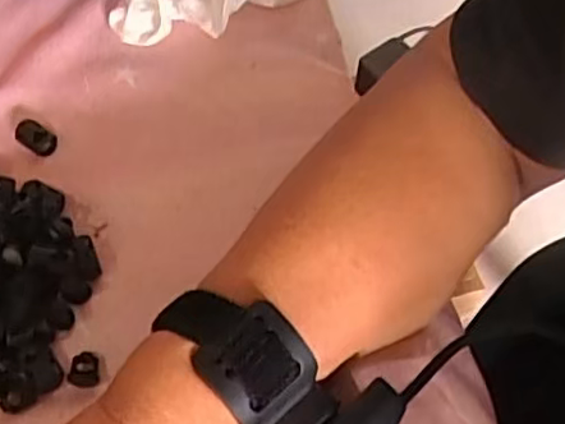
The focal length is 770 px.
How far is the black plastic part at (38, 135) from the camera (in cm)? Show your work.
Opposite edges: (17, 124), (54, 151)
Real size ≈ 2.3 cm
Size in pixels = √((54 − 17)² + (151 − 124)²) = 46 px
Distance = focal length × real size ÷ size in pixels = 770 × 2.3 ÷ 46 = 38.5 cm
